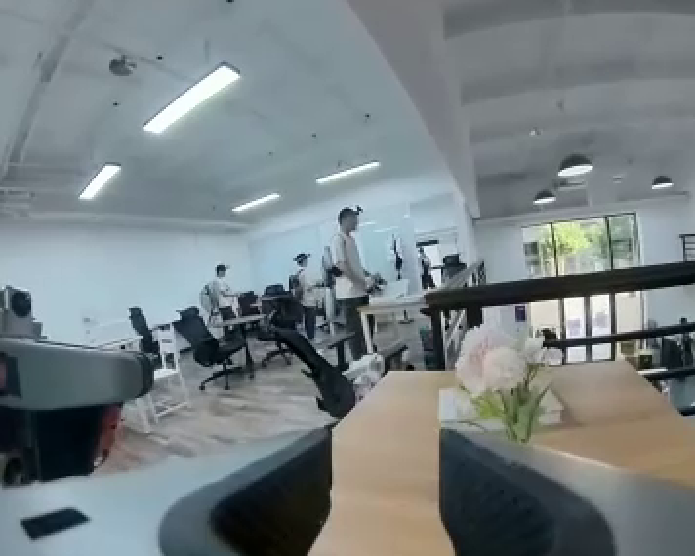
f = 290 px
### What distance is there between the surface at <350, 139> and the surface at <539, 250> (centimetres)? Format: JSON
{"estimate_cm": 442.8}

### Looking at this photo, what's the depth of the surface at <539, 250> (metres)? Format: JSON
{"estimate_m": 5.388}

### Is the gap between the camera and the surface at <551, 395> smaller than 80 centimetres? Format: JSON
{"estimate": true}

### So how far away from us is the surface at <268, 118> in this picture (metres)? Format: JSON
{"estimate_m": 4.140}

